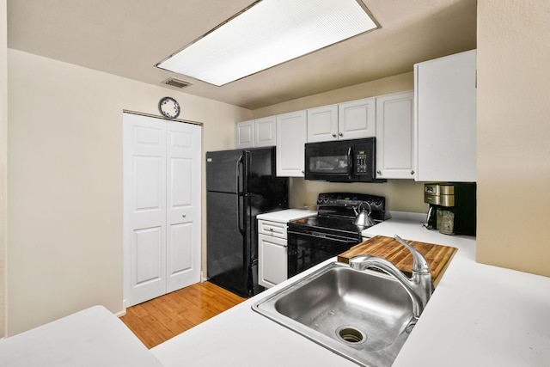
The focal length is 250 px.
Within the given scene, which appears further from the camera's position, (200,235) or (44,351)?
(200,235)

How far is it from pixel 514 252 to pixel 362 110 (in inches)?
64.8

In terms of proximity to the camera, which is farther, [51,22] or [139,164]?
[139,164]

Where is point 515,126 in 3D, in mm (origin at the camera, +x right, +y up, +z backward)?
(1079, 255, -1142)

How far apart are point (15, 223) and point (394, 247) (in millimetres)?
2775

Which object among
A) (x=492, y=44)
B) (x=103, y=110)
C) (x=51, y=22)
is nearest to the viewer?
(x=492, y=44)

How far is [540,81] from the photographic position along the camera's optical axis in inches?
42.7

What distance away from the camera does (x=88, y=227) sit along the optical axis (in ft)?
7.66

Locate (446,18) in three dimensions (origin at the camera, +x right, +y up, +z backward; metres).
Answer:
(1.07, 1.03, -1.58)

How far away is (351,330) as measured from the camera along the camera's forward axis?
107cm

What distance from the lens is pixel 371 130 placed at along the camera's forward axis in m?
2.38

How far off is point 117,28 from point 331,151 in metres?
1.98

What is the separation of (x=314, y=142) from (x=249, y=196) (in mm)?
920

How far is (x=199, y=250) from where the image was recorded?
3.23m

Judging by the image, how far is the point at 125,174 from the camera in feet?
8.57

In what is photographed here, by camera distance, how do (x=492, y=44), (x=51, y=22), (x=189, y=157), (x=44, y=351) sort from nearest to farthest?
(x=44, y=351) < (x=492, y=44) < (x=51, y=22) < (x=189, y=157)

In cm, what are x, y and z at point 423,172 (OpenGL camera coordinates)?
(109, 8, -187)

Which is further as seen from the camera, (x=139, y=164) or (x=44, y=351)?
(x=139, y=164)

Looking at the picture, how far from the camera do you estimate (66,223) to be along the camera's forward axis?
7.27 feet

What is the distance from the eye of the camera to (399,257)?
1.34m

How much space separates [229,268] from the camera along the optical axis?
9.68 feet

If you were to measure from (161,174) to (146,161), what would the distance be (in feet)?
0.67

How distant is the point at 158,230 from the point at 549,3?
3306 millimetres
